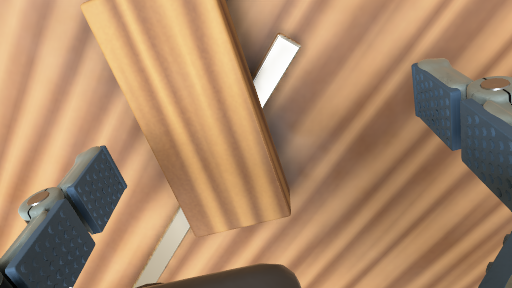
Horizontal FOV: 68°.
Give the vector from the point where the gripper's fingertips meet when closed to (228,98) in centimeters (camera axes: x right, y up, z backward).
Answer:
(-1.4, 1.6, -1.4)

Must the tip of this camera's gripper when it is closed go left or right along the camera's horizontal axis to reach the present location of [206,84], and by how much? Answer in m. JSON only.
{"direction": "left", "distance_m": 0.025}

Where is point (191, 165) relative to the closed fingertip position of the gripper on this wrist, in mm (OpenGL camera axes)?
(-35, -18, -32)

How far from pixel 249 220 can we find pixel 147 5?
0.126m

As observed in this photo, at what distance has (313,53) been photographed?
0.684ft

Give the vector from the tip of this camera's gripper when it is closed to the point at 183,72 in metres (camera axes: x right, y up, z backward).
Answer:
(-0.035, 0.028, -0.009)

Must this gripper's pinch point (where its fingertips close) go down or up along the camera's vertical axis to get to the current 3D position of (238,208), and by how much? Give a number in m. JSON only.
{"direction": "down", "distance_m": 0.043}

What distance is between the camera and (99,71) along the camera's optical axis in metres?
0.212

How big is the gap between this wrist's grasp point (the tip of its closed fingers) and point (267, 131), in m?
0.040

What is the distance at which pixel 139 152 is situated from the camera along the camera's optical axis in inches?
9.37

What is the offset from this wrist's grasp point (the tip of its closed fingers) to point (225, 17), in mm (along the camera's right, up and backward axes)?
(-15, 52, -4)

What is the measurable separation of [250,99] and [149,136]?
0.057 m

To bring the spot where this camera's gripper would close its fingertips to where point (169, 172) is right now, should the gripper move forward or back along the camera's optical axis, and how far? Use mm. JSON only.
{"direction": "forward", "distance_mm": 35}

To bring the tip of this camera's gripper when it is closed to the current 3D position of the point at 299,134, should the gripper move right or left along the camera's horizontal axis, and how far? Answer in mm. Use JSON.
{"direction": "right", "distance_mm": 26}

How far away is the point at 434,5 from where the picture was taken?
0.197 m

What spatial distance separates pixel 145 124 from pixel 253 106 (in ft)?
0.185

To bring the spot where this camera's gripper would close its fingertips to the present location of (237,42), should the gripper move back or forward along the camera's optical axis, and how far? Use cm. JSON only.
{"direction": "forward", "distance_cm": 1.9}

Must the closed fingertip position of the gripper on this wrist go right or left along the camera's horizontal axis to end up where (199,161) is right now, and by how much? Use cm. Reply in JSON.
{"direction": "left", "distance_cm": 3.1}

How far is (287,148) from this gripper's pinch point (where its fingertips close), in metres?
0.069

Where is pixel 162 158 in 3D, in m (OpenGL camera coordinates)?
(-0.050, -0.008, -0.203)
